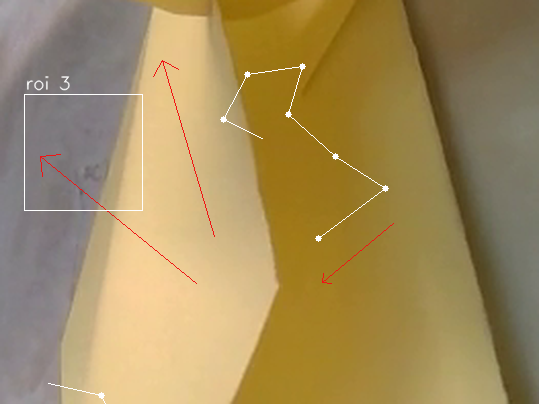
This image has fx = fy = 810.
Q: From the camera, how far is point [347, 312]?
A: About 81 mm.
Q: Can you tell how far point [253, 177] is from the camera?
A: About 84 mm.
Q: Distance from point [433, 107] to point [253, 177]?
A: About 20 mm.
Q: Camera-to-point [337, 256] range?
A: About 84 mm.
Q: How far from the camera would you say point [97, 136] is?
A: About 165 mm.
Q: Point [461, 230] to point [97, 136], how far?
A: About 105 mm.
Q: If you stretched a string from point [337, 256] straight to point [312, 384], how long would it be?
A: About 13 mm.
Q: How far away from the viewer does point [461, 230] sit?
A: About 75 mm.
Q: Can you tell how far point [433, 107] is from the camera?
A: About 85 mm.
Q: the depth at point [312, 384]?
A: About 80 mm.
